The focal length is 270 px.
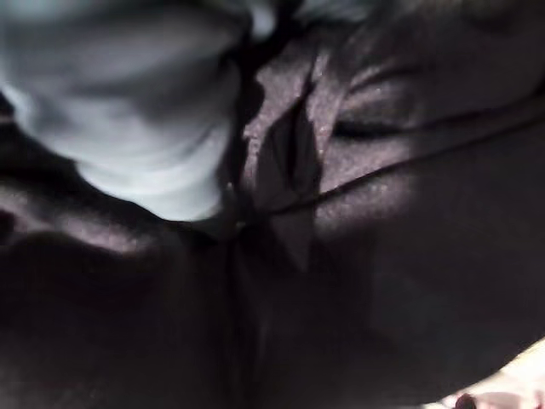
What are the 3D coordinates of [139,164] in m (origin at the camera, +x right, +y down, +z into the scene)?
(-0.029, -0.013, 0.066)

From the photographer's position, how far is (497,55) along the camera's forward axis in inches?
3.28

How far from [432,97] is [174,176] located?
0.267ft

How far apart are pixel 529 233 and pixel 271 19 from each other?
0.326 feet

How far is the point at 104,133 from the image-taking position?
0.058 m

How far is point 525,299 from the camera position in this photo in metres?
0.083

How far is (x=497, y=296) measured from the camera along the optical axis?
0.084 metres

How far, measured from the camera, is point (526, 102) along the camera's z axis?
8.7 centimetres

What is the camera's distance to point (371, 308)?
8.8 cm

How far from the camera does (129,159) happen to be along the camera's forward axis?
0.211 feet

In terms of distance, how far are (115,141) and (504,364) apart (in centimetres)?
12.4

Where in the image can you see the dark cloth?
[383, 213]

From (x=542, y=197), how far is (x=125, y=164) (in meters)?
0.124

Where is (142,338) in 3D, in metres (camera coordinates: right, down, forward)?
(-0.033, 0.034, 0.075)

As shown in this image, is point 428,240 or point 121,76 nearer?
point 121,76

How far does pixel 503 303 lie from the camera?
0.084 meters

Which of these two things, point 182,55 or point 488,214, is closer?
point 182,55
